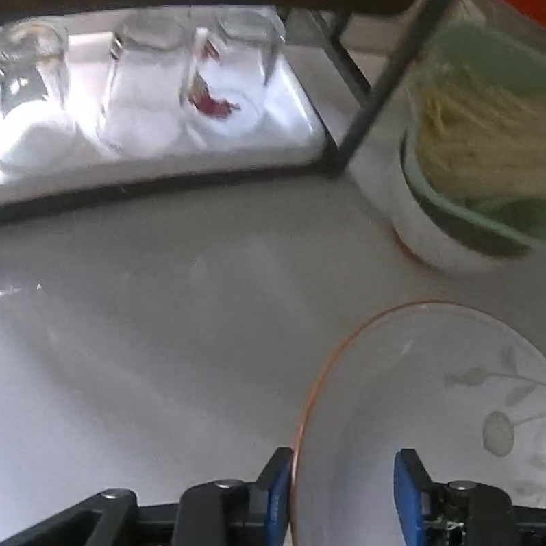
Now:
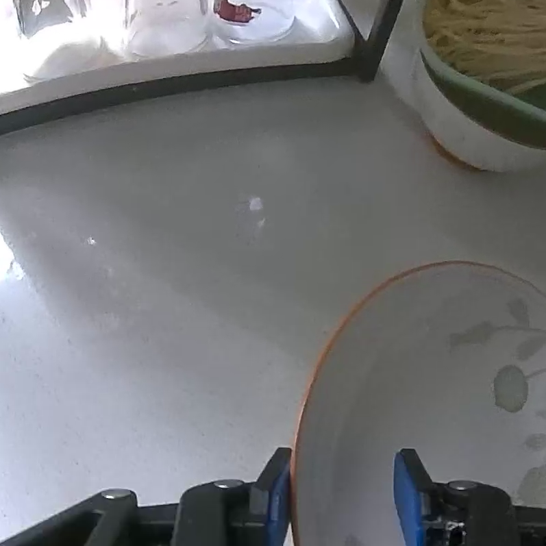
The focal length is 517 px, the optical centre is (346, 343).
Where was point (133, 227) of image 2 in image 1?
[140, 341]
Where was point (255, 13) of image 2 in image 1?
[234, 109]
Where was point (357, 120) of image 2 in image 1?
[331, 222]
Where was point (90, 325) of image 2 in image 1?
[113, 442]
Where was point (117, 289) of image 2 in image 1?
[135, 405]
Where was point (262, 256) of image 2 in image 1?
[265, 367]
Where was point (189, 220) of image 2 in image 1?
[193, 333]
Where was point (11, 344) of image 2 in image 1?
[33, 465]
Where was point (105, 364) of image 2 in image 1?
[136, 480]
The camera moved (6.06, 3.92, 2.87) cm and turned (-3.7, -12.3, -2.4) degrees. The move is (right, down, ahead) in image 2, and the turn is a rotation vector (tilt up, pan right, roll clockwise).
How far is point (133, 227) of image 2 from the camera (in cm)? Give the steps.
Match in image 1: (140, 341)
Lens distortion: too large to triangulate
Depth ~ 25.2 cm
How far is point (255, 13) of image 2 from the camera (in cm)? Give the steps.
Match in image 1: (234, 109)
Lens distortion: too large to triangulate
Depth ~ 29.2 cm
